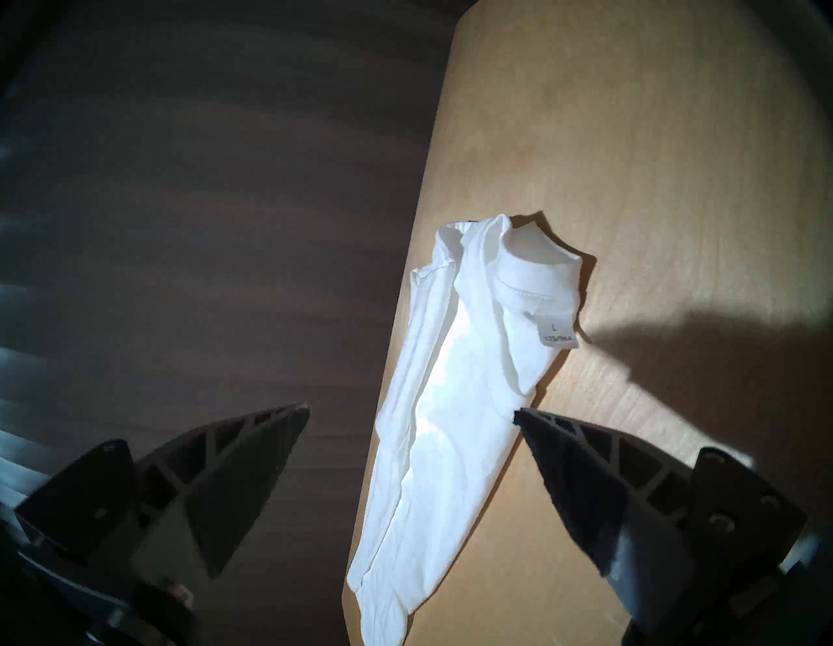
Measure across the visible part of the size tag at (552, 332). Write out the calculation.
Real size ≈ 2.1 cm
Edges: (538, 332), (575, 332)
Size in the image = 575 - 538 = 37 px
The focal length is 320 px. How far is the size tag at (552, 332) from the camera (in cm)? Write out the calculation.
Distance = focal length * real size / size in the image = 320 * 2.1 / 37 = 18.2 cm
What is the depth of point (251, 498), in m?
0.075
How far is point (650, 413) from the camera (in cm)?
12.8
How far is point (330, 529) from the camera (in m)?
1.333
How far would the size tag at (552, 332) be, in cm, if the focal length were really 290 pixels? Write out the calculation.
Distance = focal length * real size / size in the image = 290 * 2.1 / 37 = 16.5 cm
